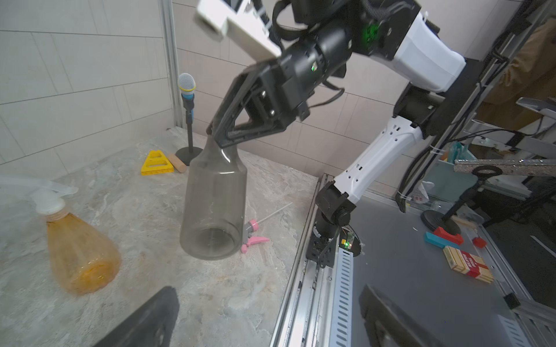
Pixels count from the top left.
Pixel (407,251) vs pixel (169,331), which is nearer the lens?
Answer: It looks like pixel (169,331) is nearer.
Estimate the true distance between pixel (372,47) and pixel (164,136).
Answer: 79.3 cm
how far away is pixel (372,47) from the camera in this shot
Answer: 24.2 cm.
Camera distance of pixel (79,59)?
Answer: 52.5 cm or so.
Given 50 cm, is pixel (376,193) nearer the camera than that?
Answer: No
